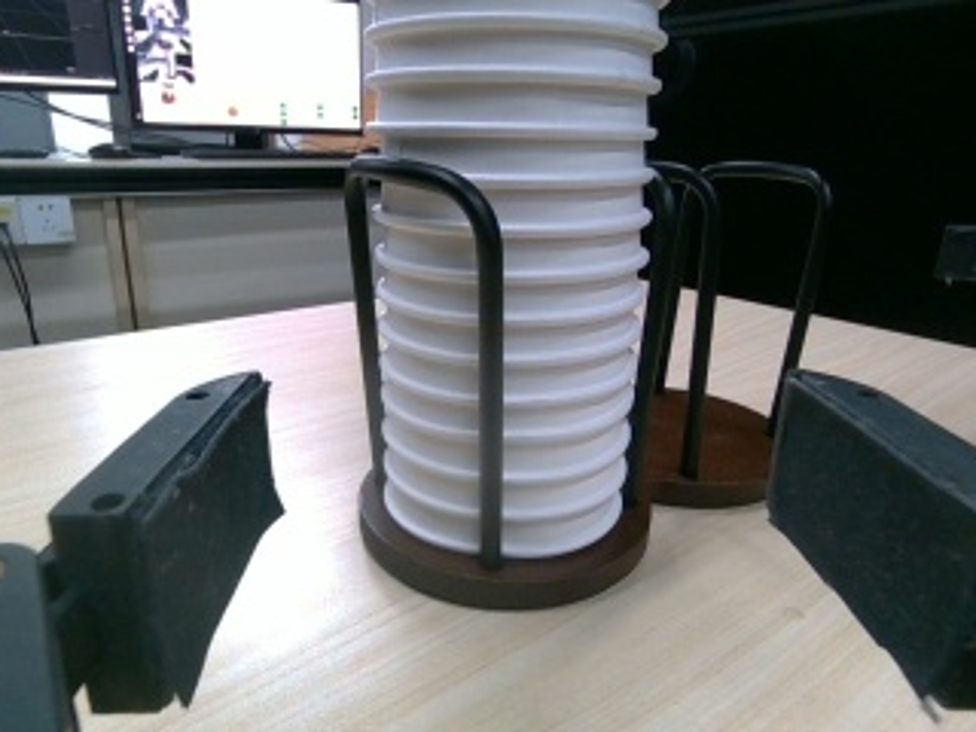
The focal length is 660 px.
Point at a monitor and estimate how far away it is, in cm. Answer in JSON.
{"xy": [245, 68], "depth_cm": 171.2}
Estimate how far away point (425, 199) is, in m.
0.18
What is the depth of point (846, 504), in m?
0.08
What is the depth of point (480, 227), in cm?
16.2
